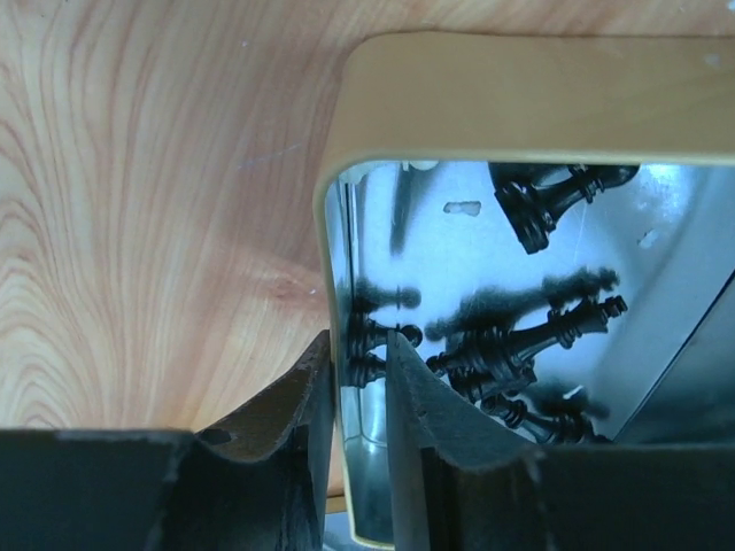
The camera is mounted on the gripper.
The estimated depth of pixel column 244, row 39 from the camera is 12 centimetres.
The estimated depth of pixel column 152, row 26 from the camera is 11 centimetres.
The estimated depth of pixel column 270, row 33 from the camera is 11 centimetres.
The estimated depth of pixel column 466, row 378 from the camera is 17 centimetres.
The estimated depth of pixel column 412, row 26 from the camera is 11 centimetres.
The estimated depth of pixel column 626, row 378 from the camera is 18 centimetres.
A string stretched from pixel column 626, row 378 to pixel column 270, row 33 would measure 17 centimetres.
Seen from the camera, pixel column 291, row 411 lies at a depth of 9 centimetres.
